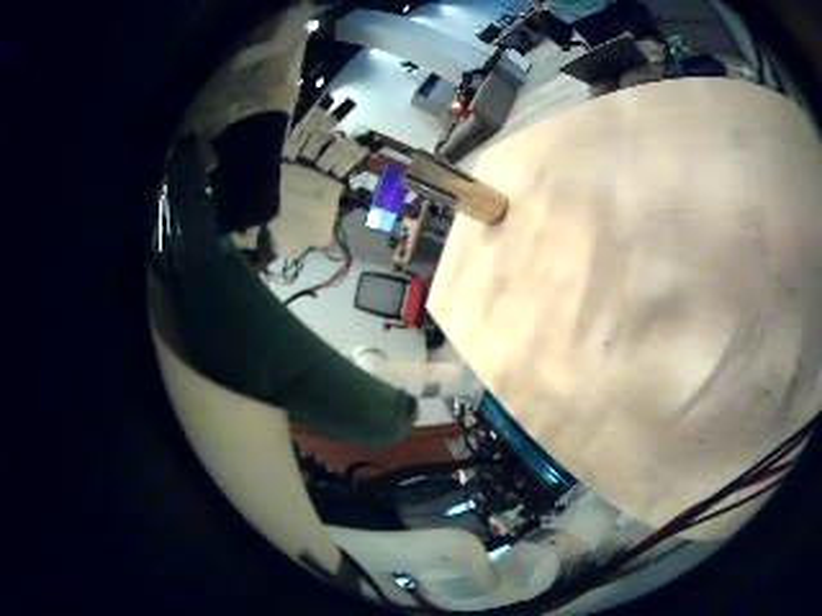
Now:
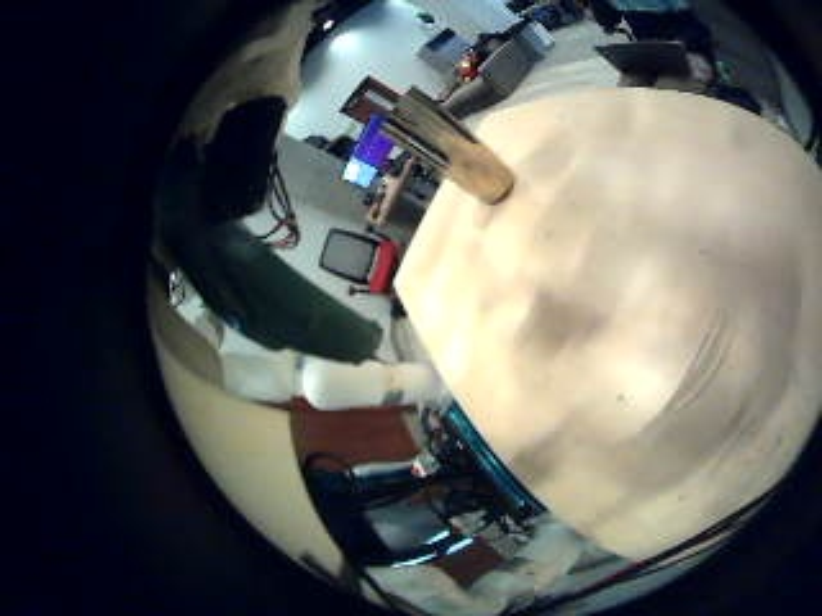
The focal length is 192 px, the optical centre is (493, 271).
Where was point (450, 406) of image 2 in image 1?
[483, 399]
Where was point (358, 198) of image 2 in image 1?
[383, 242]
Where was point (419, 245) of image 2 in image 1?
[446, 267]
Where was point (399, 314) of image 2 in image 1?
[435, 344]
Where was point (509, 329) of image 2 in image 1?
[519, 313]
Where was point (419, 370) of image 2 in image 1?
[453, 368]
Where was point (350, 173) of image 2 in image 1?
[373, 221]
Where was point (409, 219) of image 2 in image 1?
[432, 254]
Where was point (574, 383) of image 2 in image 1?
[571, 341]
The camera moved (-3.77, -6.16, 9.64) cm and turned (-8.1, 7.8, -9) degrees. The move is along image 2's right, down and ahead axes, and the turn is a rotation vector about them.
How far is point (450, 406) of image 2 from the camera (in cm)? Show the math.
Same point in image 1: (483, 399)
Lens distortion: too large to triangulate
Depth by eye ≈ 39.6 cm
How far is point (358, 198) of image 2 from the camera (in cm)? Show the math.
Same point in image 1: (383, 242)
Lens distortion: too large to triangulate
Depth by eye ≈ 199.7 cm
